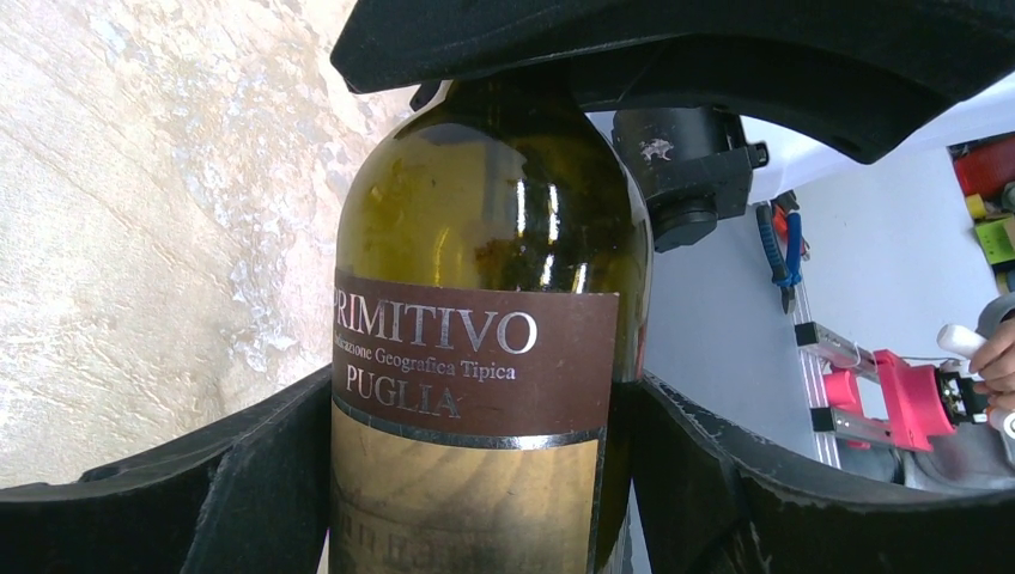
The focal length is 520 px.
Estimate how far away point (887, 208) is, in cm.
206.7
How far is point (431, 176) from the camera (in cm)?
9.5
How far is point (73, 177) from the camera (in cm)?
19.8
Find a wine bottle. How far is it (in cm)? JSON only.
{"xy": [494, 257], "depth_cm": 9.1}
